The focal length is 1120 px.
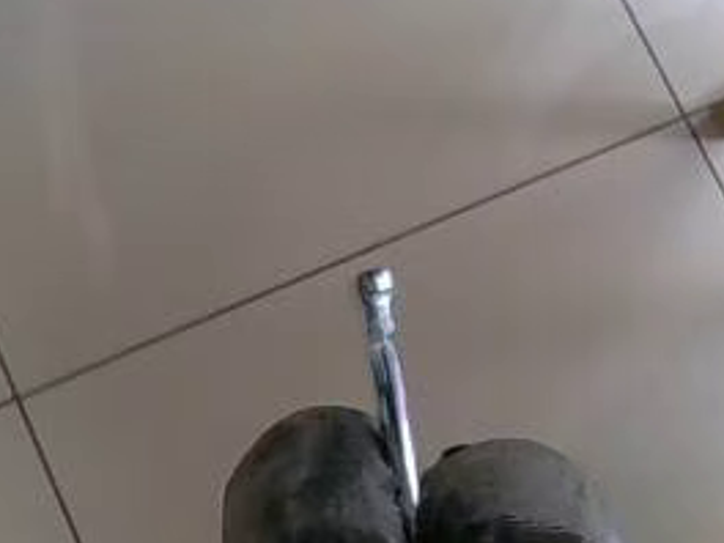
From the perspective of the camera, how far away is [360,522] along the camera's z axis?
0.076m

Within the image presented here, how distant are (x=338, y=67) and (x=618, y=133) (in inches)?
8.56

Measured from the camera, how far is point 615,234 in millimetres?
838

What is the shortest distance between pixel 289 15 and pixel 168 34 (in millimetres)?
92

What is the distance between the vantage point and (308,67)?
0.846 metres

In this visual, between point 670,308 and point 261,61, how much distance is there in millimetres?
356

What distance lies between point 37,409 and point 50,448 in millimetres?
29

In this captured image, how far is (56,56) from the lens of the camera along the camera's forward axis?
828 millimetres

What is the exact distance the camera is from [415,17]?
2.834 ft

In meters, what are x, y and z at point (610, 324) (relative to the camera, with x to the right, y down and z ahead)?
(0.181, 0.040, 0.818)

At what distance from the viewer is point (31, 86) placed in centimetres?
81.9

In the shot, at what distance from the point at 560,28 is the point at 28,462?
20.14 inches

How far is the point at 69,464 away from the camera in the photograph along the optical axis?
2.389ft

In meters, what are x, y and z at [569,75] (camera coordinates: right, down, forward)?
(0.157, -0.148, 0.865)

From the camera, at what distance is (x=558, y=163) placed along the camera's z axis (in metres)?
0.844

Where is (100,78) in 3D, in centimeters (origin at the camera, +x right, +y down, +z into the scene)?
(-19.5, -14.3, 82.7)

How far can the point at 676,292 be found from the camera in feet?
2.727
